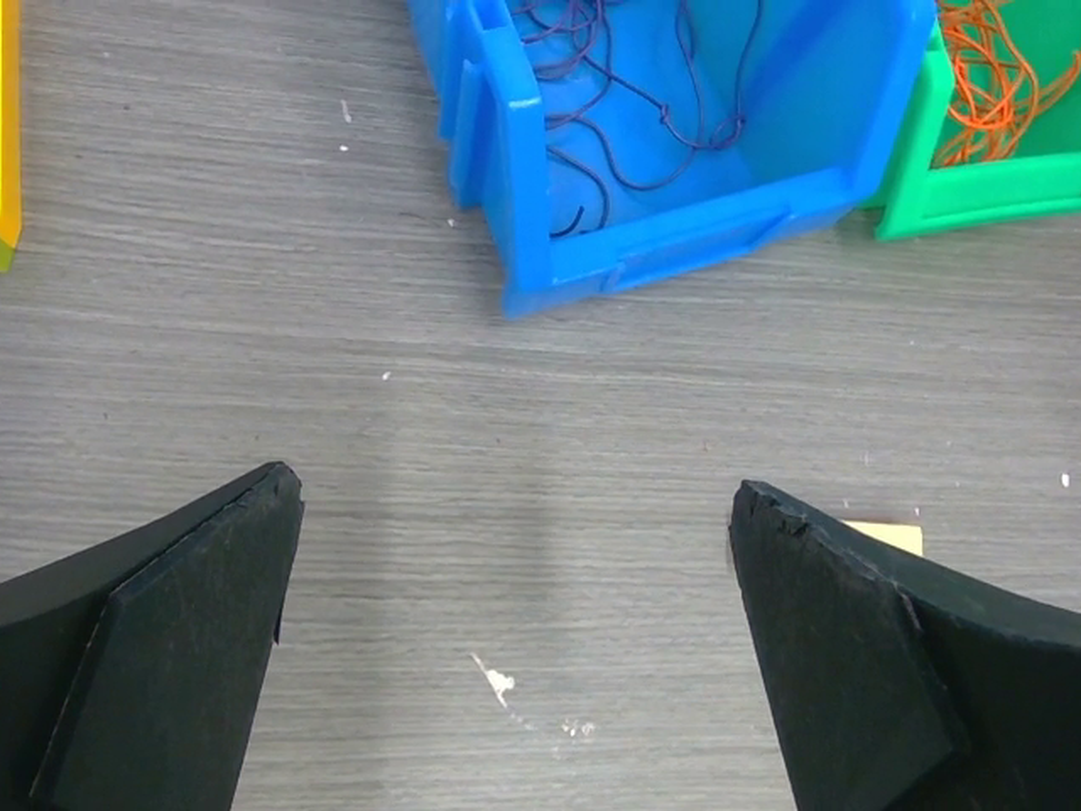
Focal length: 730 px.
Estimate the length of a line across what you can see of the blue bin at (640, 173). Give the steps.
Real size ~ 16.3 cm
Edges: (450, 158), (887, 158)
Apparent size = 887 - 450 = 437 px
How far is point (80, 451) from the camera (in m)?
0.27
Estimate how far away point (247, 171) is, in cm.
30.2
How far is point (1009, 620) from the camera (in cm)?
7.5
